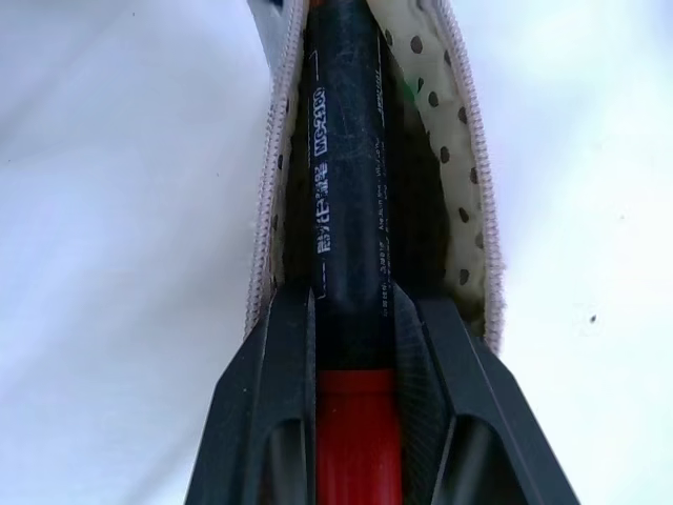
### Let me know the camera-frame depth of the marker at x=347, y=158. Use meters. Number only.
0.092

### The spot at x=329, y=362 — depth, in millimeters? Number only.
83

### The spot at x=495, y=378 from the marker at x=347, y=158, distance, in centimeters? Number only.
5.4

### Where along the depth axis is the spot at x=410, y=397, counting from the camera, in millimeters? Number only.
72

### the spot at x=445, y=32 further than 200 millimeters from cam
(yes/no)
No

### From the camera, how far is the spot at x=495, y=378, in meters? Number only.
0.063

